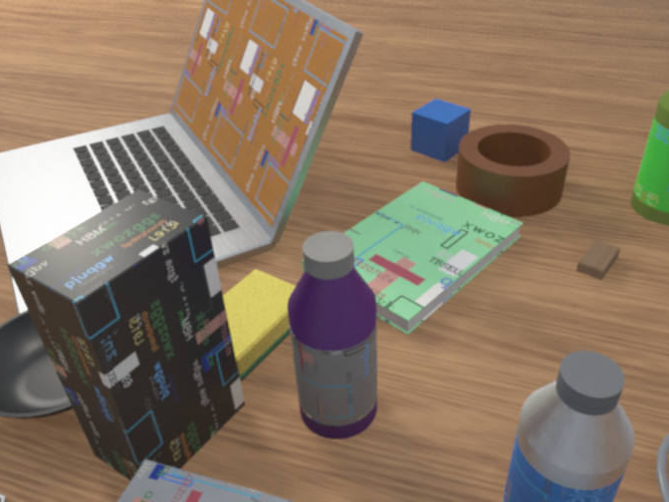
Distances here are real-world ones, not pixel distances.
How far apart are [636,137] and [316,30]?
0.43 metres

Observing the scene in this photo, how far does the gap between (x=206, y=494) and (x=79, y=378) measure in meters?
0.10

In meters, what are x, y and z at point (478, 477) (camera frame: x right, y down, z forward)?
(0.093, 0.147, 0.405)

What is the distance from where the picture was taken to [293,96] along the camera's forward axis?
0.60m

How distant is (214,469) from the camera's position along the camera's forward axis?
1.381 feet

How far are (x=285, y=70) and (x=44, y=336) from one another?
35.7 centimetres

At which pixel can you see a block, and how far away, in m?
(598,259), 0.558 m

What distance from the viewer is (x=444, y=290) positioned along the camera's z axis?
529 millimetres

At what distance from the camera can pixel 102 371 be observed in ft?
1.10

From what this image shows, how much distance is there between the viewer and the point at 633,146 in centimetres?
74.4

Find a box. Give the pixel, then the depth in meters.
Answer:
(136, 330), 0.346 meters

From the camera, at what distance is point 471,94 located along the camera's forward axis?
2.901ft

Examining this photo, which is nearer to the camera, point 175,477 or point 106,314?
point 106,314

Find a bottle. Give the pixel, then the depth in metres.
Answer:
(334, 340), 0.376 metres

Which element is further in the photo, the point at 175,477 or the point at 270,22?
the point at 270,22

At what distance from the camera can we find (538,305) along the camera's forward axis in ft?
1.74

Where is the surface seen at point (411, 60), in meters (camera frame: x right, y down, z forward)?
(0.123, -0.303, 0.997)

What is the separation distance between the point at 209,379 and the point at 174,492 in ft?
0.28

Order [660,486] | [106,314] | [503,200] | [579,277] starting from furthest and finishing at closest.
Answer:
1. [503,200]
2. [579,277]
3. [660,486]
4. [106,314]

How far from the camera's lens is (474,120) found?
2.685 ft
